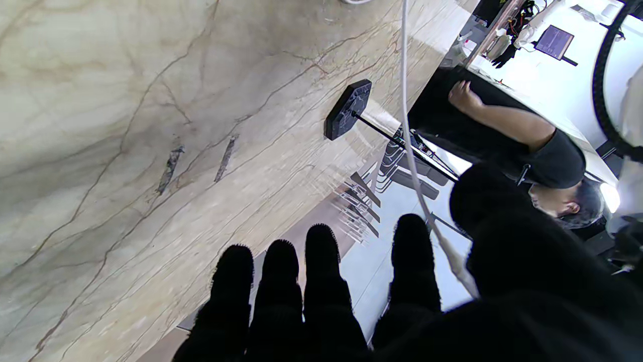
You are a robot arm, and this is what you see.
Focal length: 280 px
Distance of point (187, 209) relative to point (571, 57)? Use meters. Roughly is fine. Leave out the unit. 4.05
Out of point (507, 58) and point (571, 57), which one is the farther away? point (571, 57)
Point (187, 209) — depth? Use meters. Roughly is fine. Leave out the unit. 0.24
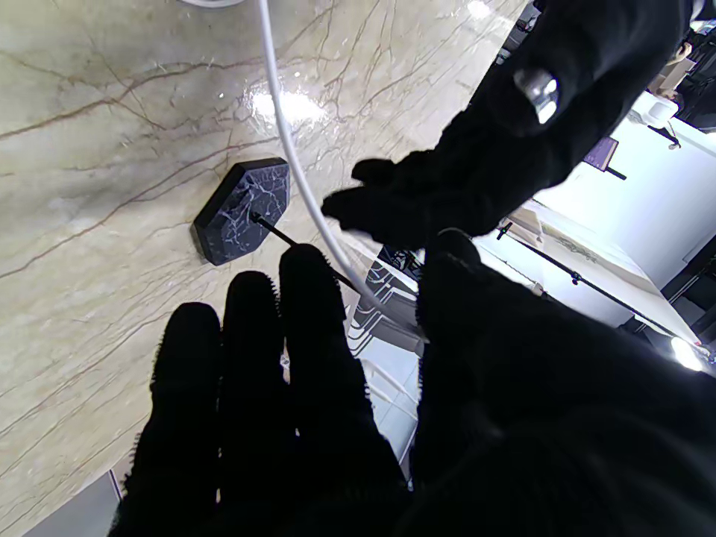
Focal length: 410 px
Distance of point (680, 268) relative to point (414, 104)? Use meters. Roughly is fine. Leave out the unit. 4.71
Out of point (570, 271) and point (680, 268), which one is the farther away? point (680, 268)
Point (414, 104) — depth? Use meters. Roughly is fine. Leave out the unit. 0.52
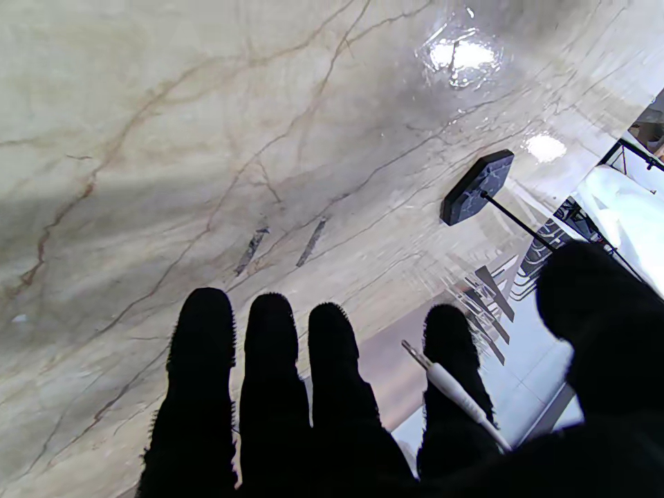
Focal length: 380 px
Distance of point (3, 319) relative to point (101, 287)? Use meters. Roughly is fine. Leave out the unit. 0.04
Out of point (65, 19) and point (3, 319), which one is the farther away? point (3, 319)
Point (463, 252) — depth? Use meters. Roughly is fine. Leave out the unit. 0.60
